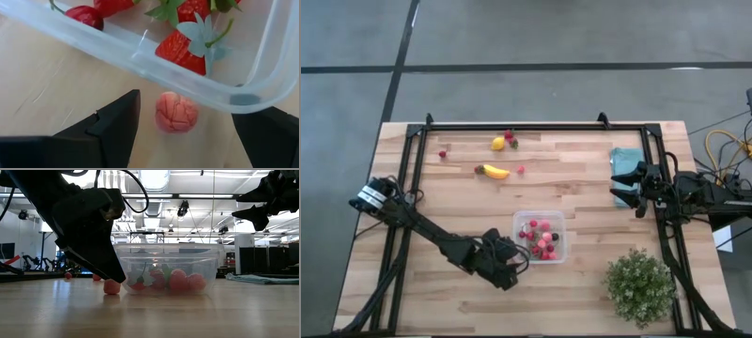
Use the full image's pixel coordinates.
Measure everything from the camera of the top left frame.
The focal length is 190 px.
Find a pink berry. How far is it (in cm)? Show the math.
Pixel: (176, 112)
Opposite edges: (155, 112), (198, 112)
Span in the image = 198 - 155 = 43 px
Physical span ≈ 2.5 cm
Depth = focal length * physical span / span in the image = 190 * 2.5 / 43 = 11.0 cm
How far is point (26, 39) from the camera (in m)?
0.128
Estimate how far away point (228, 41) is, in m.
0.144
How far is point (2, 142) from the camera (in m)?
0.035
